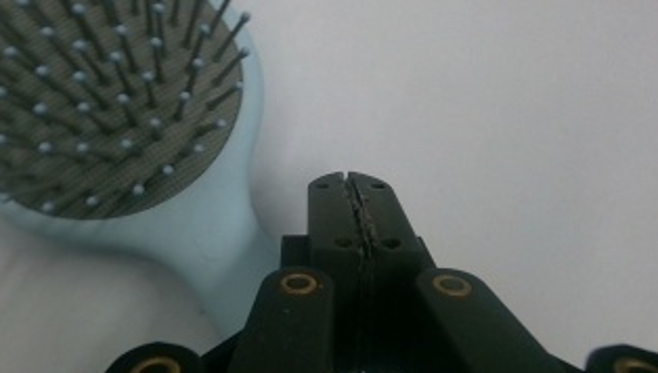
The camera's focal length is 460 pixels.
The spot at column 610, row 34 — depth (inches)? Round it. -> 7 inches
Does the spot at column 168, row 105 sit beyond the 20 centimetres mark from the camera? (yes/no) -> no
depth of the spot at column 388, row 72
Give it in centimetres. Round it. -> 14 centimetres
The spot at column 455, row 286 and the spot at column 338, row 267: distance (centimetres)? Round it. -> 2 centimetres
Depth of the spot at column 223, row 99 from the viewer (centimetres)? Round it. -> 9 centimetres
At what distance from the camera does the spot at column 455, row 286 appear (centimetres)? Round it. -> 7 centimetres
